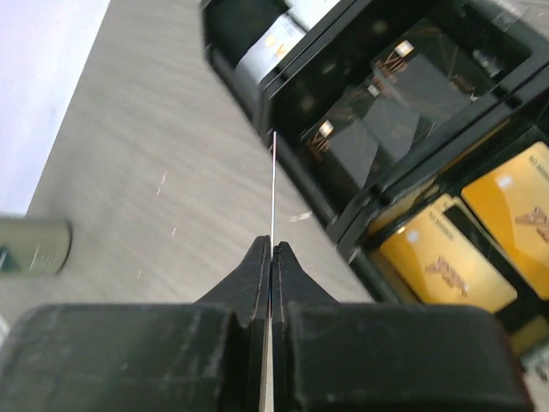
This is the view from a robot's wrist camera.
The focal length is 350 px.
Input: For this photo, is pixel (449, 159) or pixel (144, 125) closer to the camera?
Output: Pixel (449, 159) is closer.
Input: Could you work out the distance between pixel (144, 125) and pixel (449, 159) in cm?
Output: Best guess: 36.6 cm.
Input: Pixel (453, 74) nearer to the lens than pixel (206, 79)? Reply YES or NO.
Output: YES
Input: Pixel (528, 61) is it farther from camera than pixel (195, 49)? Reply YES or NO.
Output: NO
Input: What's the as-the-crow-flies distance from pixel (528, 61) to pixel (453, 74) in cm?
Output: Estimated: 7.1 cm.
